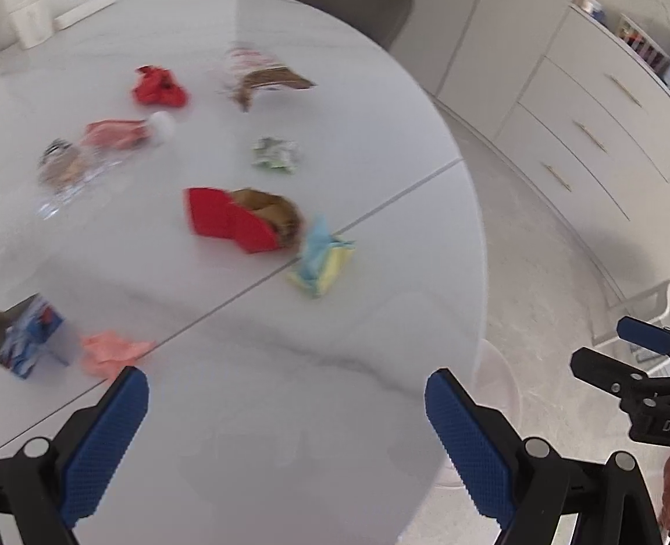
### By how much does the camera's distance to point (550, 282) exceed its distance to point (340, 518) in centimeters?
roughly 121.7 centimeters

### Point to a green wad, then give the depth in centimeters. Not visible? Then just say "missing".
(273, 155), 33.9 centimeters

### how far away is the white table seen at (270, 459) from the camera in this shot
Measure in centimeters. Not visible? Then just say "missing".
roughly 23.0 centimeters

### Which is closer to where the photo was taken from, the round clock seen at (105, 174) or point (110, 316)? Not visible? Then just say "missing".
missing

### How far is point (266, 367) from where the picture was taken in centimeters?
roughly 26.0 centimeters

### Is there a red wad in view? Write 1 for yes and 0 for no.
1

### How far into the scene is the small blue carton, counting from the camera in centimeters? Not visible? Then just say "missing".
roughly 18.5 centimeters

